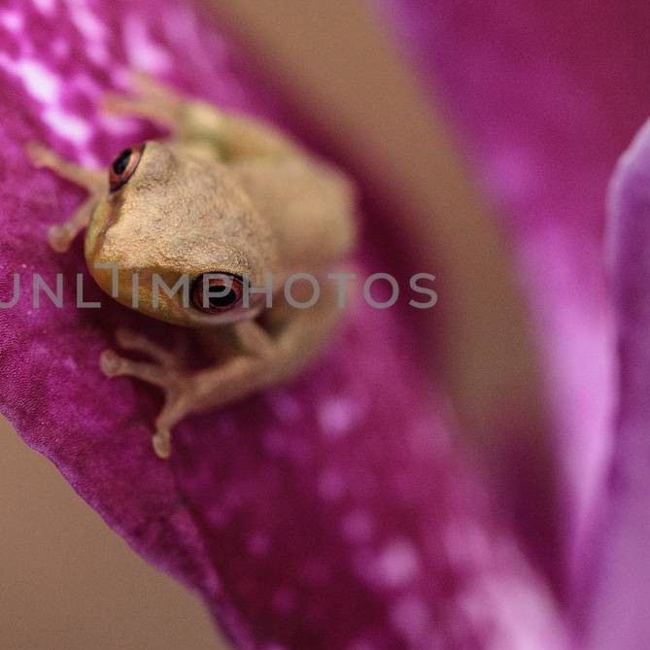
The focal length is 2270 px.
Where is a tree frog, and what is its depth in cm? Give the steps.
Pixel: (212, 249)
Edges: (140, 74), (261, 389)
Span in the image = √((261 - 140)² + (389 - 74)²) = 337 px
Real span ≈ 1.3 cm
Depth = focal length · real span / span in the image = 2270 · 1.3 / 337 = 8.8 cm
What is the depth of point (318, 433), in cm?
9.8
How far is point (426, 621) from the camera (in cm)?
10.2
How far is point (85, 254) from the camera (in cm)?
8.7
